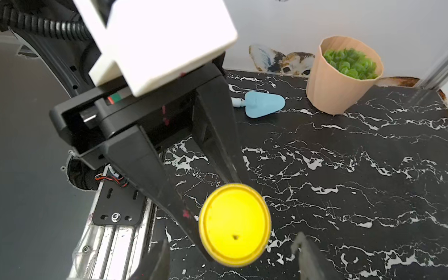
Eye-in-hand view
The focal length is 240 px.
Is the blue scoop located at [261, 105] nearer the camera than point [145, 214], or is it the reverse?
Going with point [145, 214].
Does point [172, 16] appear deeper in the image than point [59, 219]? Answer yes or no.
no
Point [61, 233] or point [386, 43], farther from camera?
Point [386, 43], it's more distant.
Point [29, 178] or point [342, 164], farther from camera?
I'd go with point [342, 164].
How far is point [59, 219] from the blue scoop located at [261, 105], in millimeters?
397mm or so.
